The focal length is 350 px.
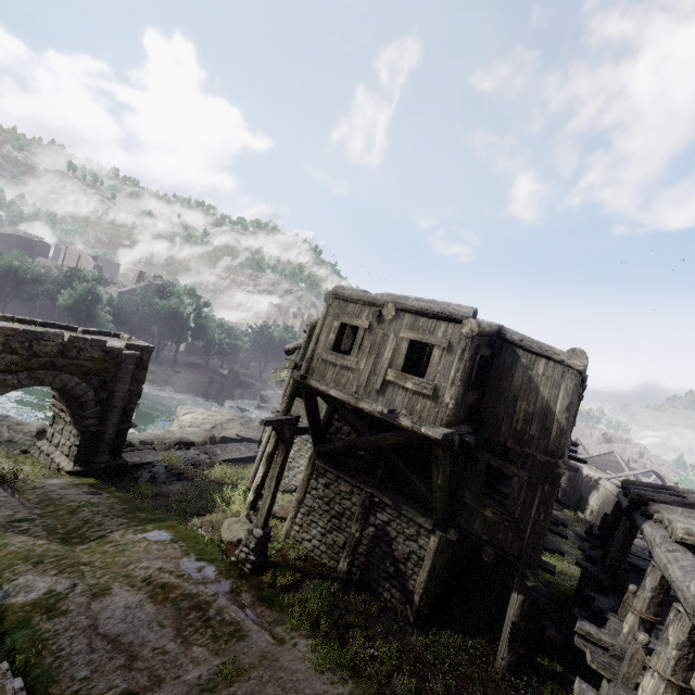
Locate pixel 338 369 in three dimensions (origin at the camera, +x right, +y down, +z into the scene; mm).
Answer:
(-271, 654, 10203)

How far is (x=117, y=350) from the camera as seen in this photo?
1465 centimetres

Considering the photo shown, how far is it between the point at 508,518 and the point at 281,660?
627 cm

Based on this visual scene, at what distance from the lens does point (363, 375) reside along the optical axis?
380 inches

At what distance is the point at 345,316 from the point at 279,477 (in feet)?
17.2

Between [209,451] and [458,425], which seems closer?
[458,425]

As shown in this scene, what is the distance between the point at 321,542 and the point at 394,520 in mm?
2891

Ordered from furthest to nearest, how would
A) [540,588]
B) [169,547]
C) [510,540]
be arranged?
1. [540,588]
2. [169,547]
3. [510,540]

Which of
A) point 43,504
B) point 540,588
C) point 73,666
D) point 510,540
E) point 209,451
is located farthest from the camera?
point 209,451

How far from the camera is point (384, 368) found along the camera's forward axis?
9.29m

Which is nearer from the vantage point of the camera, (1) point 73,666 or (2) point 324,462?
(1) point 73,666

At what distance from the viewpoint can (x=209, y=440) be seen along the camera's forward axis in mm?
25156

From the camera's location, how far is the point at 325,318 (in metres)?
10.8

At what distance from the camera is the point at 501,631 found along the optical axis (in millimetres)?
10062

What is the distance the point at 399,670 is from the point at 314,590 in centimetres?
299

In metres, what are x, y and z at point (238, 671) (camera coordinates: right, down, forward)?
(-2.16, 6.42, 6.88)

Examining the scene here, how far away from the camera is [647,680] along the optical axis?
205 inches

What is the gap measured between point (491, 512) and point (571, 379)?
4098mm

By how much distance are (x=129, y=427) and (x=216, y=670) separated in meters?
11.9

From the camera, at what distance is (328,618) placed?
9109mm

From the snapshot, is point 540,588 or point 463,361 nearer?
point 463,361

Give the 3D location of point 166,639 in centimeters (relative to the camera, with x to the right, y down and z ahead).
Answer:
(-375, 605, 721)

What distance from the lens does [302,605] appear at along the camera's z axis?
9.13m
